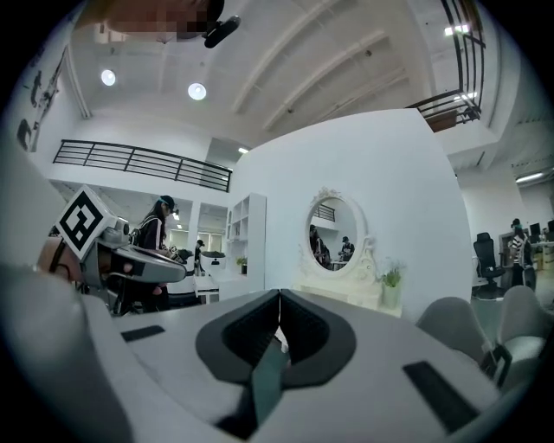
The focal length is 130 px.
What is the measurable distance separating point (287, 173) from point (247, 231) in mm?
930

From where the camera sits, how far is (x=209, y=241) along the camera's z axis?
414.3cm

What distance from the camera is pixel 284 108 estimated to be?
12.824 ft

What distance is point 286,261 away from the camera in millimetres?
1323

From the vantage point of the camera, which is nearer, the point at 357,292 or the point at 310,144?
the point at 357,292

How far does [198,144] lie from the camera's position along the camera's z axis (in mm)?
3797

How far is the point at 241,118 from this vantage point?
4.369m

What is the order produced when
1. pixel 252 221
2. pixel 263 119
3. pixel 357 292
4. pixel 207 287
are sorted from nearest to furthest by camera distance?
pixel 357 292, pixel 207 287, pixel 252 221, pixel 263 119

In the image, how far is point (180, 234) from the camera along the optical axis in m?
3.696

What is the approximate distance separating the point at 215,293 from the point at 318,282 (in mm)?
1156

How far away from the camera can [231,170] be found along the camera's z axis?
398.3 centimetres

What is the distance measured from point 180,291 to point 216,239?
2.411 metres

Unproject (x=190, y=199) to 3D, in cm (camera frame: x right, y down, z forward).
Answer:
(-235.6, -60.9, 306.2)

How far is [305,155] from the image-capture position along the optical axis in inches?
52.69

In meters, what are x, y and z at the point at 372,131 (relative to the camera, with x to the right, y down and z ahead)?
(0.742, -0.718, 0.784)

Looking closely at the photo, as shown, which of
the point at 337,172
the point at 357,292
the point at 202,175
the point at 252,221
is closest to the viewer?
the point at 357,292

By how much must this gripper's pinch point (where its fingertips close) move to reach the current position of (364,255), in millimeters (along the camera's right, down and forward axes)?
(544, 156, 616)

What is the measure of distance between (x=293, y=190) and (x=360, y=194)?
0.718 meters

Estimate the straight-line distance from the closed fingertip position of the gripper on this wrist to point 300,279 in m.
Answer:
1.113

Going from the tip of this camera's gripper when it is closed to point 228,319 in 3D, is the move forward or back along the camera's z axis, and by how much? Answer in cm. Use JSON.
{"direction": "back", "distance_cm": 5.4}

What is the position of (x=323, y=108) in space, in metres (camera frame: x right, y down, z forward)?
(1.679, -4.316, 3.901)

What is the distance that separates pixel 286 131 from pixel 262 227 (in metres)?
5.041

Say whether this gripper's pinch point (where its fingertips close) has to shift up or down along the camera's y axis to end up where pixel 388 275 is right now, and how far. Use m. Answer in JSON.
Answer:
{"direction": "down", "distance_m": 0.233}

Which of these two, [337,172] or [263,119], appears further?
[263,119]

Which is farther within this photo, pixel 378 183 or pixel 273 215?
pixel 273 215

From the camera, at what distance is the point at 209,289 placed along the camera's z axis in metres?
1.285

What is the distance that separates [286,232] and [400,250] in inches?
40.44
